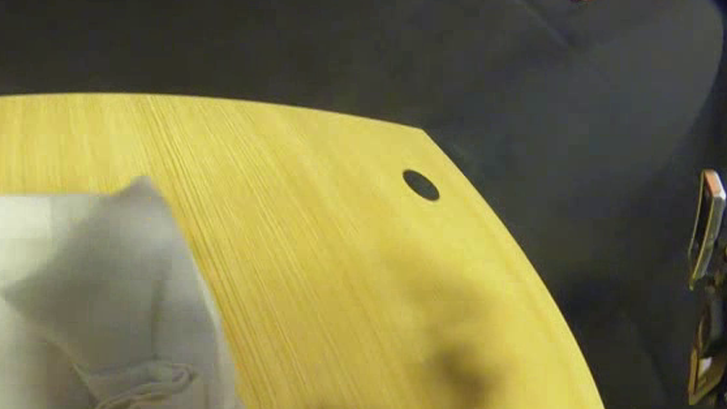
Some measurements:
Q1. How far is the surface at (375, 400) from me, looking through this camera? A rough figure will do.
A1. 244 mm.

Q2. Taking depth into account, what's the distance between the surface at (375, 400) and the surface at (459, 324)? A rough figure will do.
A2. 112 mm.

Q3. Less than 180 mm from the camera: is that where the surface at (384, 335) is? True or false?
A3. False.

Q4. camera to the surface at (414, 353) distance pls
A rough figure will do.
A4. 286 mm.

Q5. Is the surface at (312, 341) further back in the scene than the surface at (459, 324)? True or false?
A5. False.

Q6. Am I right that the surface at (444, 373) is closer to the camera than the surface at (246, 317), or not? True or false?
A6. False.

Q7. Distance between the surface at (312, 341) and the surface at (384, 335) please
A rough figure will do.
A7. 58 mm.

